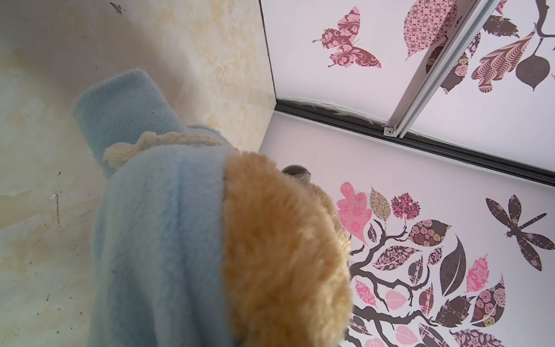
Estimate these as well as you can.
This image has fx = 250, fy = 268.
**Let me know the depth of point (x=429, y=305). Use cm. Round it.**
About 70 cm.

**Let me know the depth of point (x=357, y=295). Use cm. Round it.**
About 72 cm.

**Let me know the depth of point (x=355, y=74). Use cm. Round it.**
About 72 cm.

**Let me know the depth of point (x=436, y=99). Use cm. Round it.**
About 67 cm.

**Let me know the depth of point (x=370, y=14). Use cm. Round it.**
About 55 cm.

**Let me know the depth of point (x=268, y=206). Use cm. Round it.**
About 8 cm.

